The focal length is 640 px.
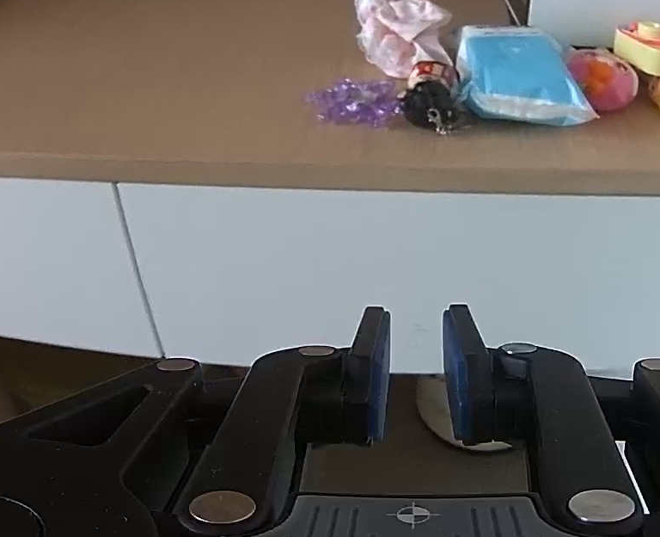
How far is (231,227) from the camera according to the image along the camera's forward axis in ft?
1.256

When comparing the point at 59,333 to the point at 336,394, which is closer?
the point at 336,394

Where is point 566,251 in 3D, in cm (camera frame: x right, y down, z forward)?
(14.2, -0.8, 37.1)

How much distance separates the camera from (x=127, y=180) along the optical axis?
0.367 metres

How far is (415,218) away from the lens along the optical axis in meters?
0.364

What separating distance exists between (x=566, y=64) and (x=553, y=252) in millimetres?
120

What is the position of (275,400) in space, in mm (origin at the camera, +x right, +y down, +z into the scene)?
(-8, 19, 89)

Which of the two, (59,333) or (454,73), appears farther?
(59,333)

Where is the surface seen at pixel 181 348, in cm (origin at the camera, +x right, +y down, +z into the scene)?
(-10.9, 6.0, 46.3)

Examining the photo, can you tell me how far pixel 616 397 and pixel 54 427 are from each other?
8.2cm

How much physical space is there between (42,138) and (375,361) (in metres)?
0.341

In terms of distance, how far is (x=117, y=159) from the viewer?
35.9 cm

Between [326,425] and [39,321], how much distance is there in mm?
431

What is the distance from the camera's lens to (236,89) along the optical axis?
0.419 m

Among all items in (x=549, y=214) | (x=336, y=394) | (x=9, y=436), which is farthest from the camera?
(x=549, y=214)

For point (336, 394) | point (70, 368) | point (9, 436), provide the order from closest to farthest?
1. point (9, 436)
2. point (336, 394)
3. point (70, 368)

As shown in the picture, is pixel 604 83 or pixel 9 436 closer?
pixel 9 436

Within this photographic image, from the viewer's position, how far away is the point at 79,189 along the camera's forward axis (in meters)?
0.376

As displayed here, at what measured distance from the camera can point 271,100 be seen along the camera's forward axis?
40.6 centimetres

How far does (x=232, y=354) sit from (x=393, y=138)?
0.200 m

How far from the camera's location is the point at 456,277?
39.1 centimetres

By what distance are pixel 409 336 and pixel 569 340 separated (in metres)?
0.111

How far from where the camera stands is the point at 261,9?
548 mm
